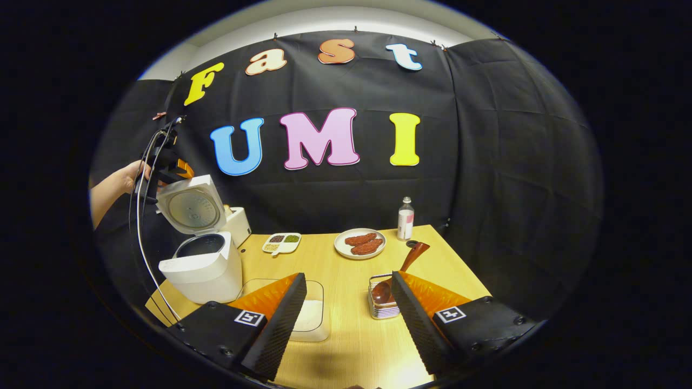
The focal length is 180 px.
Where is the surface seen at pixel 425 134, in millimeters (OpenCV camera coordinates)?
(413, -385, 792)

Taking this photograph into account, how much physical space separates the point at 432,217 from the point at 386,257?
0.521 meters

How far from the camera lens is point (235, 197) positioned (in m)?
0.787

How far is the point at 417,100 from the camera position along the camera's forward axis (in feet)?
2.422

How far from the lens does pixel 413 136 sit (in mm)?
792

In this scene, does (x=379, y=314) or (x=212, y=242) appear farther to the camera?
(x=212, y=242)

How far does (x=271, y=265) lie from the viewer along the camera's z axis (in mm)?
556

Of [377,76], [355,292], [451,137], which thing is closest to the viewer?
[355,292]

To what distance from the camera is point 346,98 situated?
2.337 feet

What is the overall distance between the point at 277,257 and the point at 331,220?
360mm

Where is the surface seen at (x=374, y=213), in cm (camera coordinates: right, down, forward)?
(14.5, 8.8, 88.5)

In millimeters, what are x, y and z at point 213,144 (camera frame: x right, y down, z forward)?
(-684, -316, 655)

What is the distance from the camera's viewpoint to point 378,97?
723 millimetres

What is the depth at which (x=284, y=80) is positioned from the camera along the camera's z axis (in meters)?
0.637

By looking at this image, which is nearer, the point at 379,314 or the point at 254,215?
the point at 379,314

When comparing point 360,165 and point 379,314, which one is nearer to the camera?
point 379,314

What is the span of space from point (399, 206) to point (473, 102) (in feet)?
2.801

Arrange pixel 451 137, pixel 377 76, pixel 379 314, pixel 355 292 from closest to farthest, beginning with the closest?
pixel 379 314, pixel 355 292, pixel 377 76, pixel 451 137

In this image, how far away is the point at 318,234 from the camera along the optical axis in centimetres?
78.1

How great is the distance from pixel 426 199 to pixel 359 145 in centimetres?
49.1

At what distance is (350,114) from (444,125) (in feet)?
1.762

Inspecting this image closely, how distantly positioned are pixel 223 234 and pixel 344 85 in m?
0.920

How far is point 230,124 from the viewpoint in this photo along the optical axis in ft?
2.126
